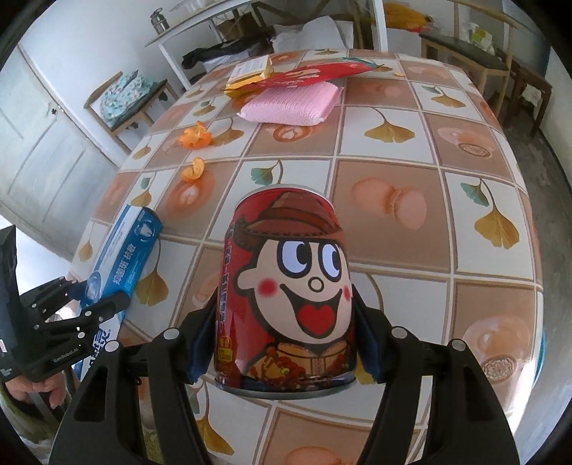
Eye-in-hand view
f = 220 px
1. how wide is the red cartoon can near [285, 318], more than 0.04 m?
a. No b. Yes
b
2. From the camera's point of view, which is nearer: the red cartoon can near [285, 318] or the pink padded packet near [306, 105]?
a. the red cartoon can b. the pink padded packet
a
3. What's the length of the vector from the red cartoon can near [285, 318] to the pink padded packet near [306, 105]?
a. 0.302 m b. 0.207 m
b
